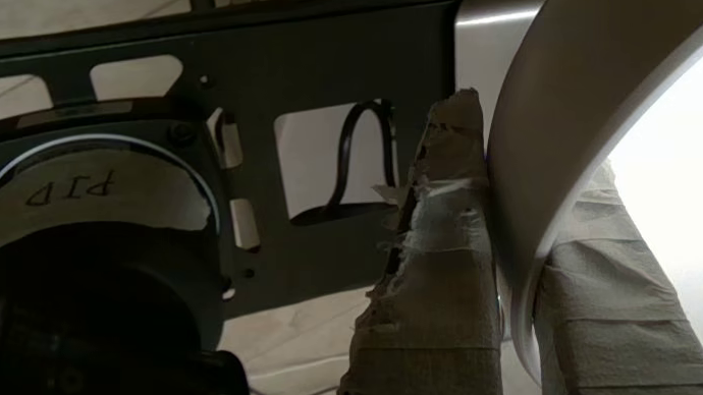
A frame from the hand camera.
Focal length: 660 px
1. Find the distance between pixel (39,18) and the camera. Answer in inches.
approximately 27.8 inches
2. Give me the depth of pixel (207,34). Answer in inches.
approximately 10.9 inches
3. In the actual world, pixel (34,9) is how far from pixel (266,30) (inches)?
approximately 20.3 inches
